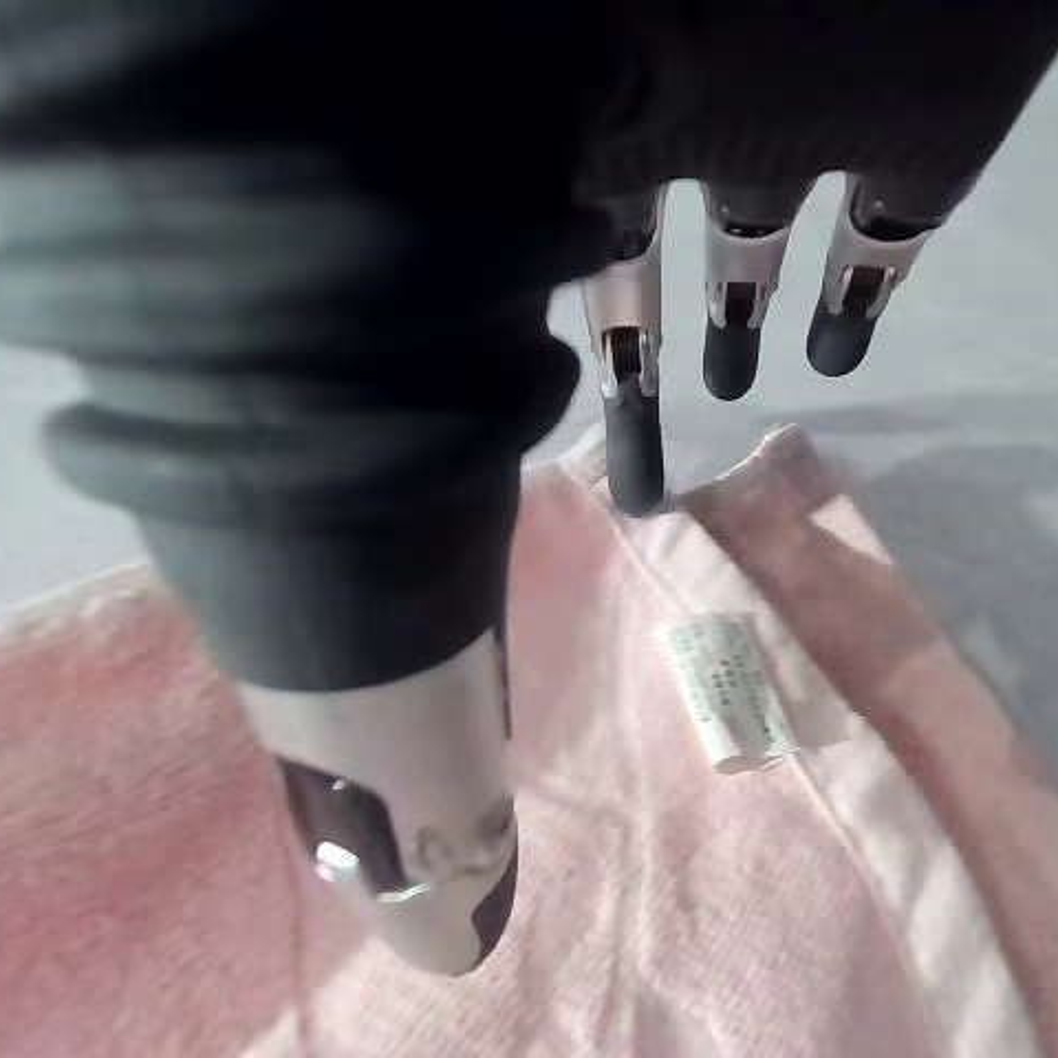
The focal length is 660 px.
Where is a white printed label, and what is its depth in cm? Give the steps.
Location: (713, 649)
Edges: (699, 616), (755, 760)
Span in the image = √((755 - 699)² + (760 - 616)²) = 155 px
Actual span ≈ 4.1 cm
Distance from the camera = focal length · actual span / span in the image = 660 · 4.1 / 155 = 17.5 cm
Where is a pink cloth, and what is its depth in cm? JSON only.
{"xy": [893, 891], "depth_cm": 17.5}
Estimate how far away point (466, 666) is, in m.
0.068
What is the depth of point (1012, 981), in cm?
17.3
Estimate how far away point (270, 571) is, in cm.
5.4
